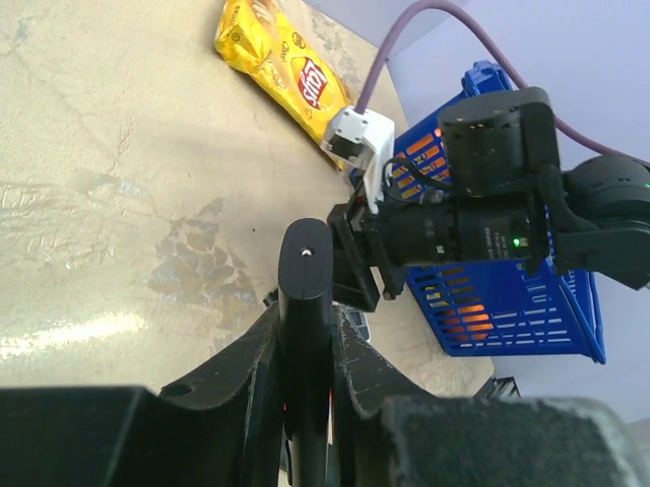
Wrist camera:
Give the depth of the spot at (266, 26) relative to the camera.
48.6 cm
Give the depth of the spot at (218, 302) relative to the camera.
34.0 cm
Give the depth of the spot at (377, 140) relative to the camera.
28.4 cm
